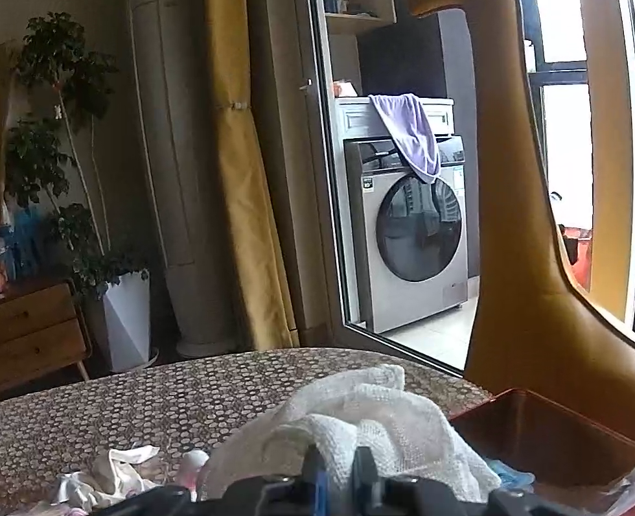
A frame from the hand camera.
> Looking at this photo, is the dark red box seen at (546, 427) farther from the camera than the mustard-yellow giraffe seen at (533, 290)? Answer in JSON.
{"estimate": false}
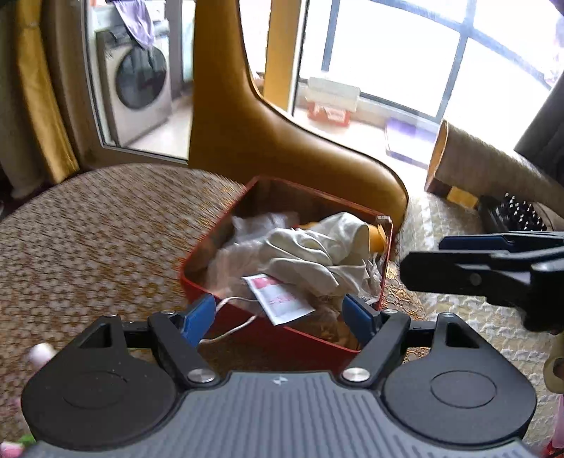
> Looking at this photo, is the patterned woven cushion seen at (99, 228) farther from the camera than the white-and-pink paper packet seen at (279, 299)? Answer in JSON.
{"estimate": true}
